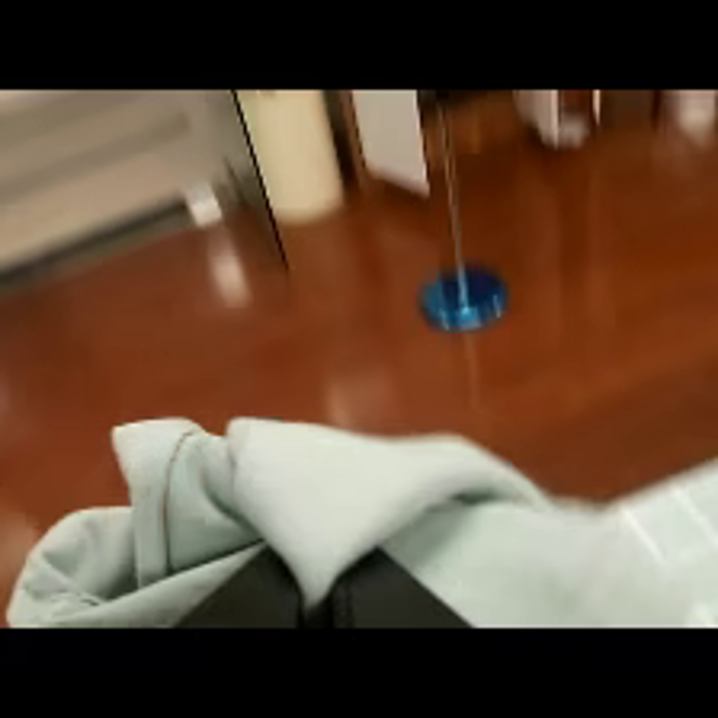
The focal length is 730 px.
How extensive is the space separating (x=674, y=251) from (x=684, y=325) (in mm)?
143

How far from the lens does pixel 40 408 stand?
0.93m

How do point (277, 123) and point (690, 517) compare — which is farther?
point (277, 123)

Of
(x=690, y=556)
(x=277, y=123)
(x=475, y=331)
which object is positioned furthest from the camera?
(x=277, y=123)

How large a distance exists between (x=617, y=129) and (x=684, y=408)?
609mm

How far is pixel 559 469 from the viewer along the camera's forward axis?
2.280ft

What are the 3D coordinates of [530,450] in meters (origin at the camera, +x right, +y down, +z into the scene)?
(0.215, 0.050, 0.719)

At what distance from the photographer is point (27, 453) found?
870mm

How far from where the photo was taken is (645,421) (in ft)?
2.35

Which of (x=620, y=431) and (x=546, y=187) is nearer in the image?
(x=620, y=431)

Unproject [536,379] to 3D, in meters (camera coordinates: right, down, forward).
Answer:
(0.241, -0.021, 0.786)

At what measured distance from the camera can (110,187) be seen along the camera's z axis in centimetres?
148.7

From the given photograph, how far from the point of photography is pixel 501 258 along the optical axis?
95.9cm

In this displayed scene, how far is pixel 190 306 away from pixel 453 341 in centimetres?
38.5

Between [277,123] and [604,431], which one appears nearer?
[604,431]

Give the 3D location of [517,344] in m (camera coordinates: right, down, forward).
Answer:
(0.234, -0.062, 0.833)

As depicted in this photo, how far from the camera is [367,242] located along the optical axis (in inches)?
41.80

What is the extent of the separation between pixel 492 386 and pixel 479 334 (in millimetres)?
88

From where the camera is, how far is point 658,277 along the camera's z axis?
34.21 inches

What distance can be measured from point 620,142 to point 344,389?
24.80 inches

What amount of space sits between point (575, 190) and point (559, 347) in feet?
1.12

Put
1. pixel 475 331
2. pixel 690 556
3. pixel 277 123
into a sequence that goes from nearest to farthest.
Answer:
pixel 690 556, pixel 475 331, pixel 277 123

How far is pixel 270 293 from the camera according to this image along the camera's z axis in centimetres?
101.7
